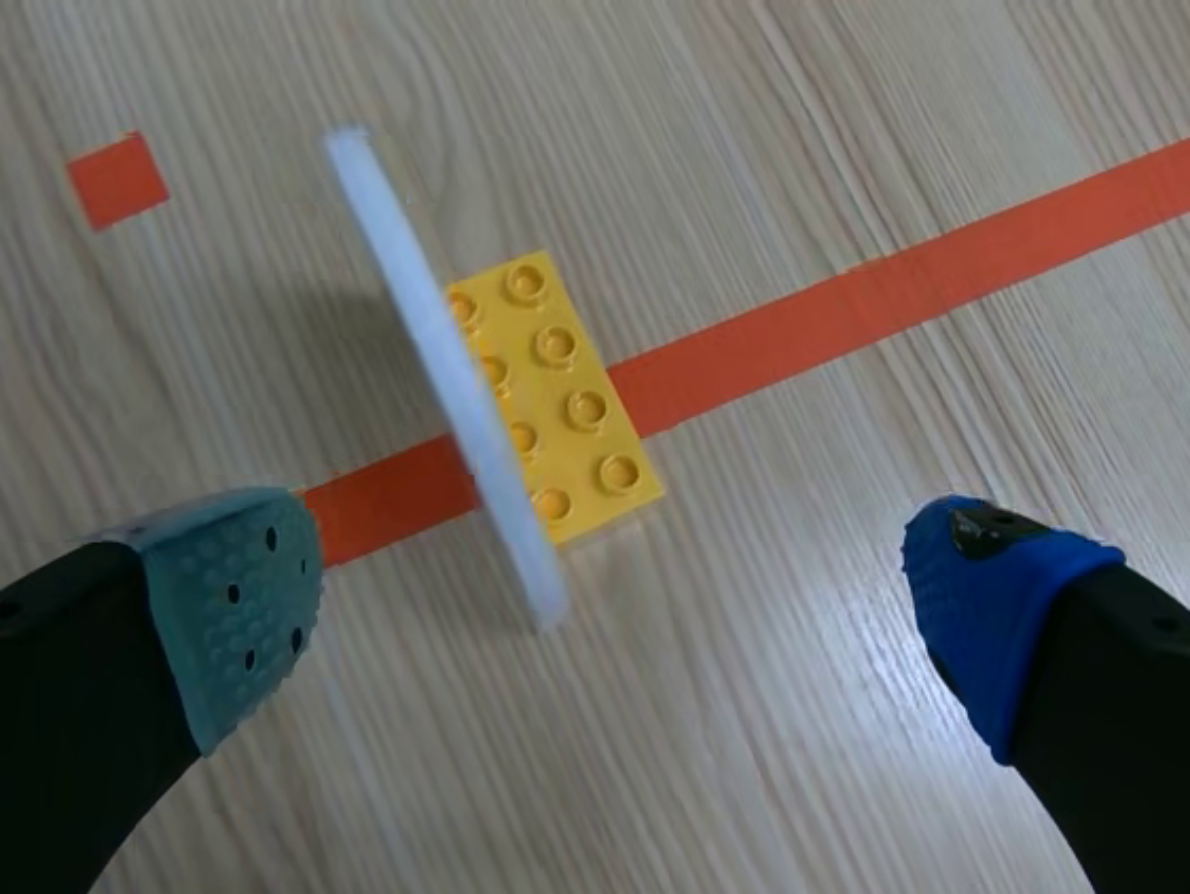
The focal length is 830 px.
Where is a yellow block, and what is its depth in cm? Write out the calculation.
Pixel: (589, 475)
Edges: (489, 269), (610, 521)
Apparent size = √((610 - 489)² + (521 - 269)²) = 280 px
Actual size ≈ 6.4 cm
Depth = focal length · actual size / apparent size = 830 · 6.4 / 280 = 19.0 cm
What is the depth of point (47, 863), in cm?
8.0
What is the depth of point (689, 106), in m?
0.223
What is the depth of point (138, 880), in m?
0.181
